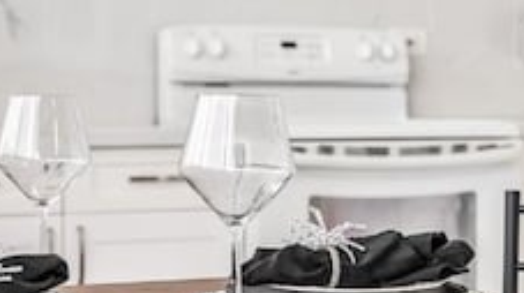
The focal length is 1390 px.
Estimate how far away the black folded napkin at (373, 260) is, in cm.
149.7
